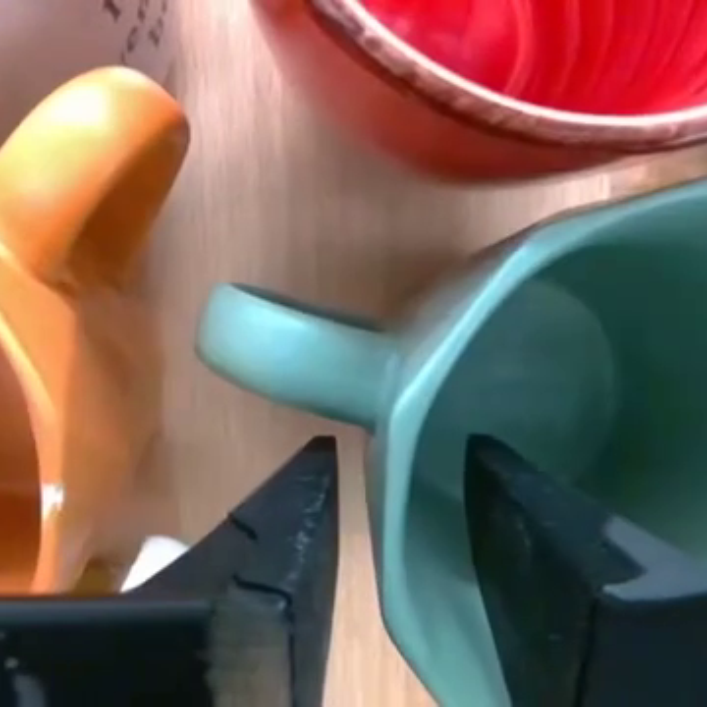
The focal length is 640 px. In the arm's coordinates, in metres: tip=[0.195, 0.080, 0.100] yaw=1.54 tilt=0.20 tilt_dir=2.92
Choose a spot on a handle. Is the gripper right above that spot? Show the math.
Handle: pixel (305, 356)
Spot straight below the gripper: (407, 462)
Error right in the picture ≈ -0.017 m
Error up in the picture ≈ 0.020 m
Picture right, in the arm's axes = (cos(yaw), sin(yaw)) = (cos(1.54), sin(1.54)) = (0.031, 1.000)
Picture up, in the arm's axes = (-sin(yaw), cos(yaw)) = (-1.000, 0.031)
Move = error right × picture right + error up × picture up = -0.017 × (0.031, 1.000) + 0.020 × (-1.000, 0.031) = (-0.021, -0.016) m
Goal = tip + move = (0.195, 0.080) + (-0.021, -0.016) = (0.174, 0.064) m
Length of the move = √((-0.021)² + (-0.016)²) = 0.026 m
Lined up (within 0.02 m)? 0.026 ≥ 0.02, so no
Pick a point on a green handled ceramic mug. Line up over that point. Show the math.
Green handled ceramic mug: pixel (698, 342)
Spot straight below the gripper: (407, 462)
Error right in the picture ≈ 0.065 m
Error up in the picture ≈ 0.017 m
Picture right, in the arm's axes = (cos(yaw), sin(yaw)) = (cos(1.54), sin(1.54)) = (0.031, 1.000)
Picture up, in the arm's axes = (-sin(yaw), cos(yaw)) = (-1.000, 0.031)
Move = error right × picture right + error up × picture up = 0.065 × (0.031, 1.000) + 0.017 × (-1.000, 0.031) = (-0.015, 0.066) m
Goal = tip + move = (0.195, 0.080) + (-0.015, 0.066) = (0.180, 0.146) m
Length of the move = √((-0.015)² + 0.066²) = 0.068 m
Lined up to begin with (within 0.02 m)? 0.068 ≥ 0.02, so no
